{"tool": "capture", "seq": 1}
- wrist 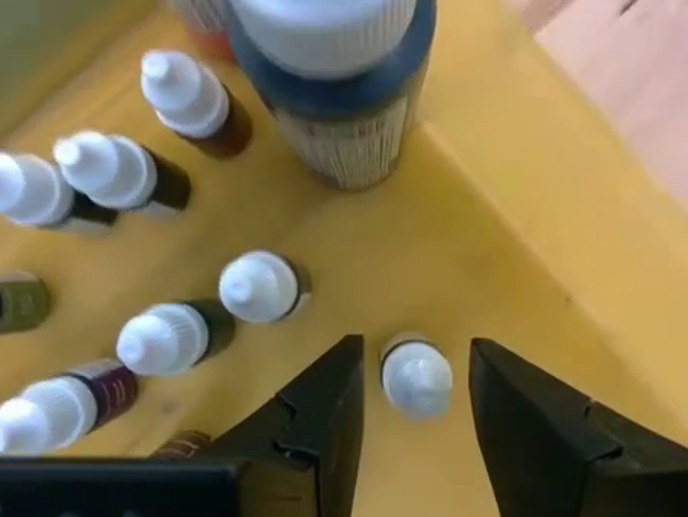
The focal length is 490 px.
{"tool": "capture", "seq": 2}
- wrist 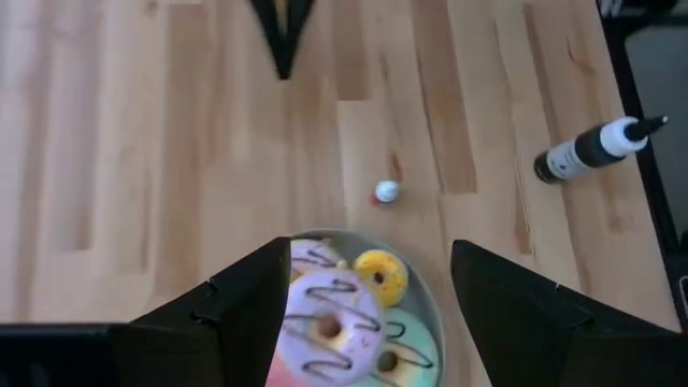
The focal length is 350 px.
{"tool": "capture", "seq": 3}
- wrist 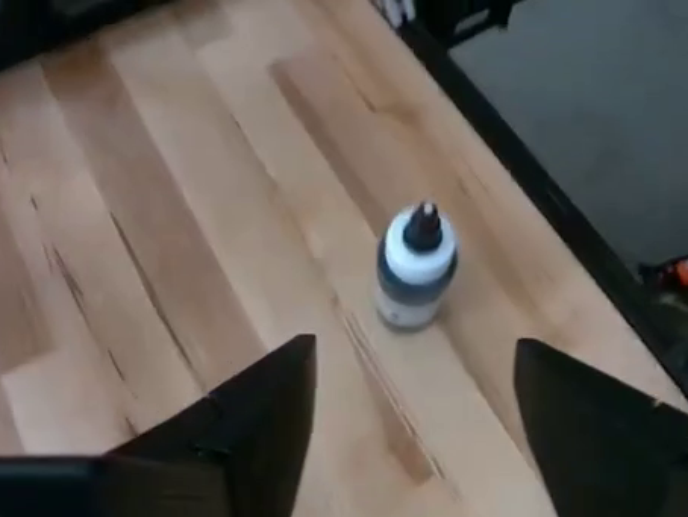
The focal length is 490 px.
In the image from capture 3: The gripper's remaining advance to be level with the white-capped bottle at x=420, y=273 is 85 millimetres.
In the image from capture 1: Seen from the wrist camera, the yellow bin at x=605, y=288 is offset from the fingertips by 60 millimetres to the right.
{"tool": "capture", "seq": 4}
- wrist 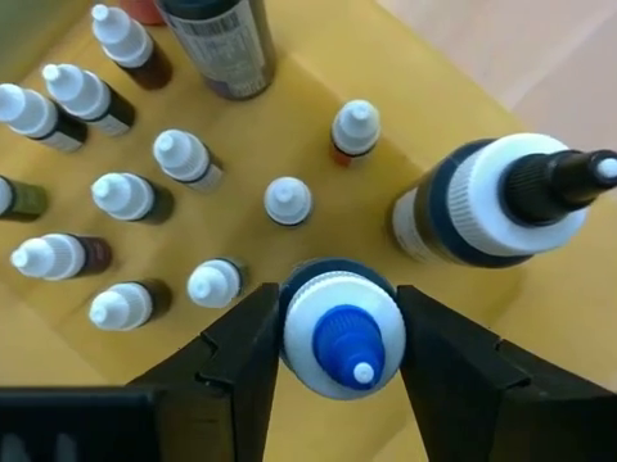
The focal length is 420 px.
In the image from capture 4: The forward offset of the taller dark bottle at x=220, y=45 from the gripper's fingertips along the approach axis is 55 millimetres.
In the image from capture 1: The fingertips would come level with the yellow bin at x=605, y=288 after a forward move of 48 millimetres.
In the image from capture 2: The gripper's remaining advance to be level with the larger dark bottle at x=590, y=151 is 182 millimetres.
